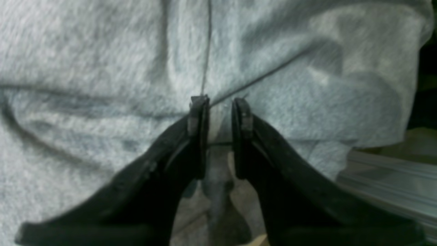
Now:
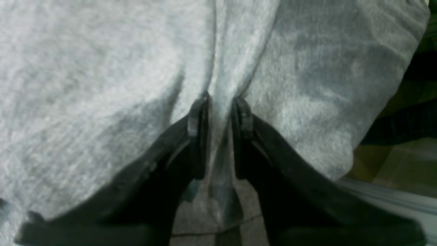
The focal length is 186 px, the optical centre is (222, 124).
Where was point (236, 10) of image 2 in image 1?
out of view
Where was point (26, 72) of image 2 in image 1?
out of view
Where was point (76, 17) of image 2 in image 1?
out of view
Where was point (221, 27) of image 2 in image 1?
out of view
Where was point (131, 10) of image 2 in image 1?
out of view
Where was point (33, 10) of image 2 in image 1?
out of view
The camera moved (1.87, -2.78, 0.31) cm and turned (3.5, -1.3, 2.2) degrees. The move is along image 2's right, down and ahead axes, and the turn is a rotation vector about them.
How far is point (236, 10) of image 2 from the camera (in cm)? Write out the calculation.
Same point in image 1: out of view, so can't triangulate
Depth by eye ≈ 12.5 cm
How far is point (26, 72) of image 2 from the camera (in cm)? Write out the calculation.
Same point in image 1: out of view, so can't triangulate
Depth by eye ≈ 9.2 cm
